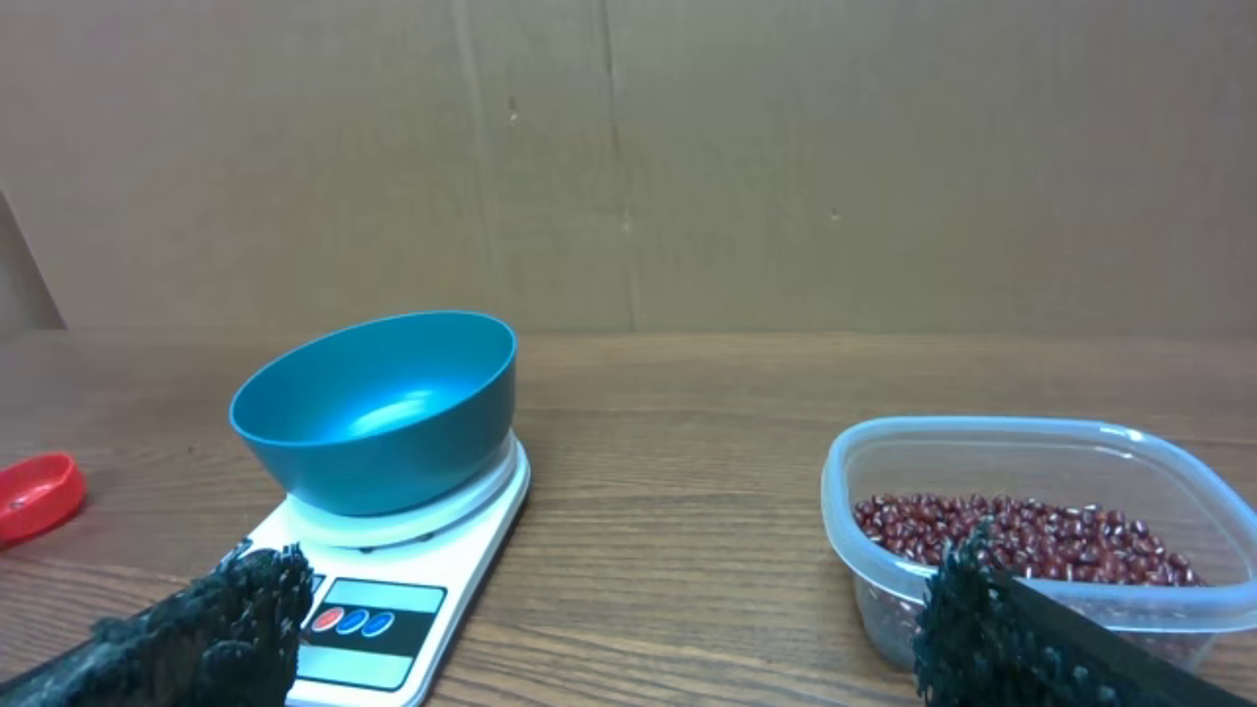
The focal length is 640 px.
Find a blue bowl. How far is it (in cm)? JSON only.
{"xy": [374, 413], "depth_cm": 44.9}
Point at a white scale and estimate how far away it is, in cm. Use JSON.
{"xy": [403, 562], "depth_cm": 34.2}
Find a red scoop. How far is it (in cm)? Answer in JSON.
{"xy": [42, 482], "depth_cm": 46.0}
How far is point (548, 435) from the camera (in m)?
0.491
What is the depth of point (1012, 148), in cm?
50.2
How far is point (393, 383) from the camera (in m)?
0.458
